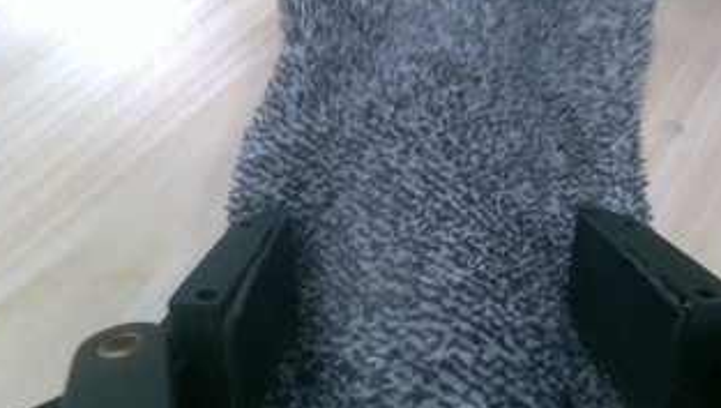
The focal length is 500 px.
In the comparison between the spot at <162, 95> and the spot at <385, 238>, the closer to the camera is the spot at <385, 238>.
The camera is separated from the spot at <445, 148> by 0.11 m.
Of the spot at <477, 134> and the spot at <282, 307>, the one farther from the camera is the spot at <477, 134>.
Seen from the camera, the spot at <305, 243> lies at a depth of 0.10 m.
